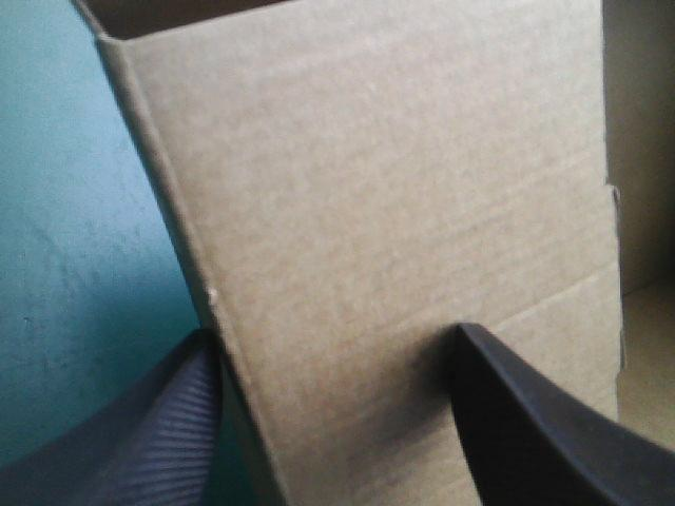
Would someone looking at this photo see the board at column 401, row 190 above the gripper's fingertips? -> Yes.
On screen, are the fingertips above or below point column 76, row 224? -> The fingertips appear below point column 76, row 224 in the picture.
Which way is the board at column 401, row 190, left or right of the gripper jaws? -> It's right for the board at column 401, row 190.
